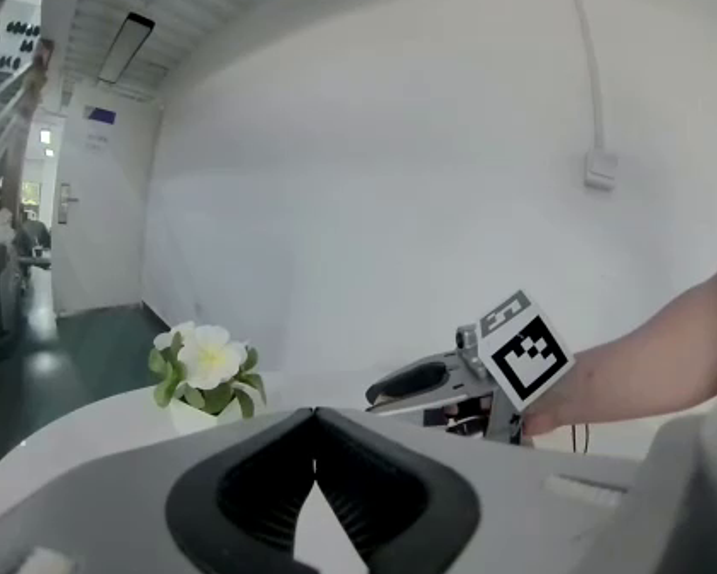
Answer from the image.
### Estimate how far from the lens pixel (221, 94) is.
~127.5 cm

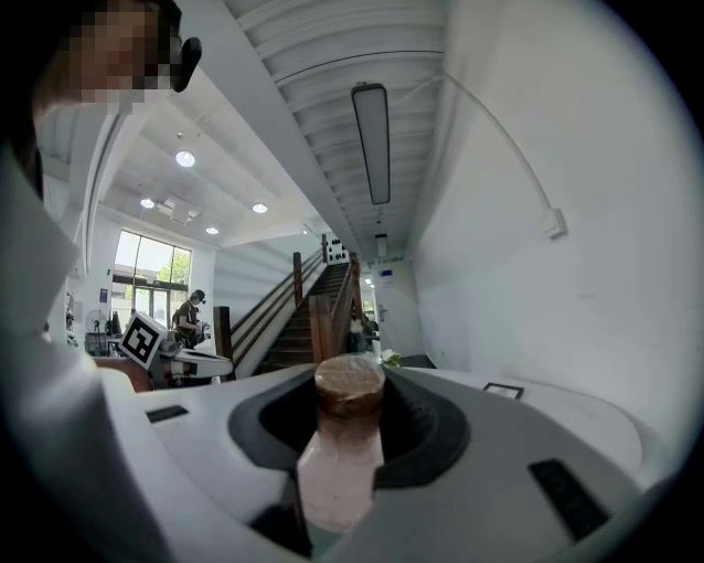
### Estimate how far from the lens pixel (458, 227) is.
~116.6 cm

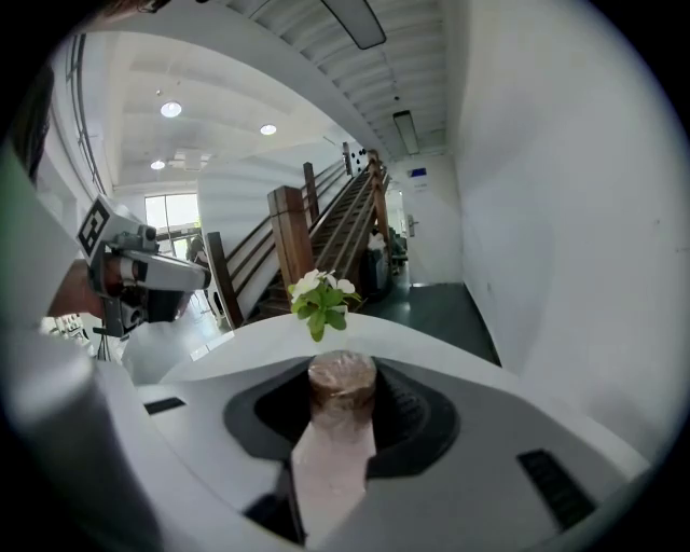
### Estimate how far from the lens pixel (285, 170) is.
~258.7 cm

